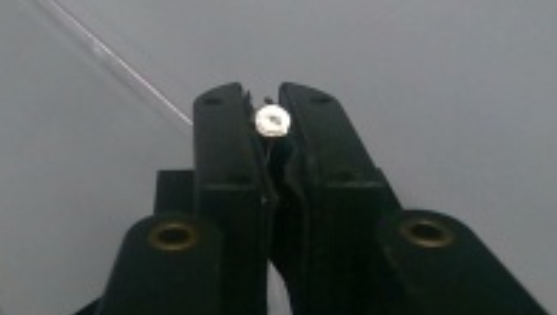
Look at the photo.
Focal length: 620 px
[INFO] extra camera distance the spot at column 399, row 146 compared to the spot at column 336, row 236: 9.0 cm
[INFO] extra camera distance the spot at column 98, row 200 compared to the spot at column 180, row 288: 9.0 cm
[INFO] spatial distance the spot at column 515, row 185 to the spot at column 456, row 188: 1.6 cm
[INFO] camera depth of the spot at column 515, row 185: 17.1 cm
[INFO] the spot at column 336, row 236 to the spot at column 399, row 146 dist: 9.5 cm
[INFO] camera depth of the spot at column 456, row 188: 16.8 cm
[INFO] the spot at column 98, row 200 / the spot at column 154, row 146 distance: 2.0 cm
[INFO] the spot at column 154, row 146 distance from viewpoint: 16.0 cm
